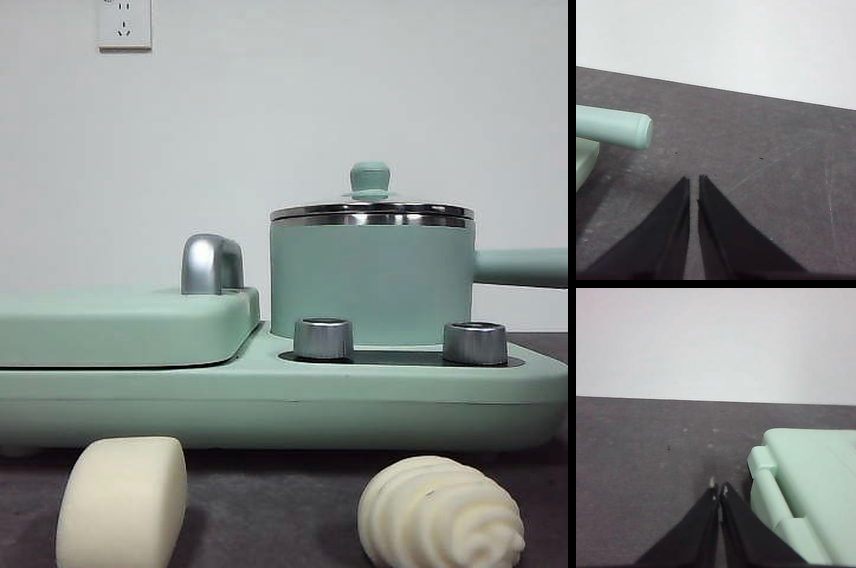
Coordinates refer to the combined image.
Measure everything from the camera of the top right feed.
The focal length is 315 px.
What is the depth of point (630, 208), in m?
0.337
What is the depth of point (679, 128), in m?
0.526
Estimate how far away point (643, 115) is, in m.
0.270
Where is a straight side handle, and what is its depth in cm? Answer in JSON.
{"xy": [604, 125], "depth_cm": 26.2}
